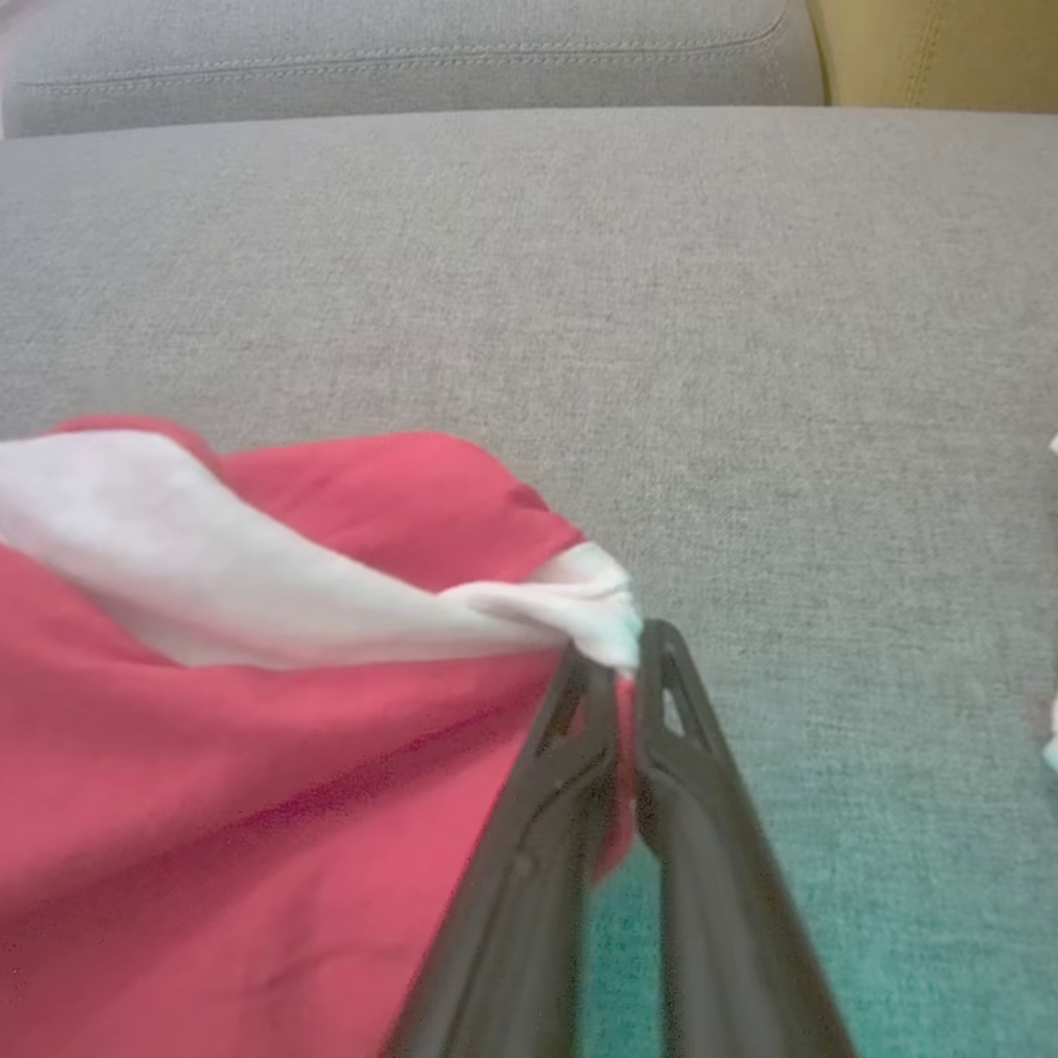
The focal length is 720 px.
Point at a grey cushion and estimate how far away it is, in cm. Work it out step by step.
Pixel: (127, 63)
Opposite edges: (14, 69), (813, 37)
Span in pixels = √((813 − 14)² + (69 − 37)²) = 800 px
Actual span ≈ 52.5 cm
Depth = focal length × actual span ÷ span in pixels = 720 × 52.5 ÷ 800 = 47.2 cm
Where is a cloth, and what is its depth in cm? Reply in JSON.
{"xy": [88, 781], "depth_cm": 8.8}
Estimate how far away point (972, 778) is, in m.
0.129
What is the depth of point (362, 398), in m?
0.182
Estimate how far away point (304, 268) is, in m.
0.216
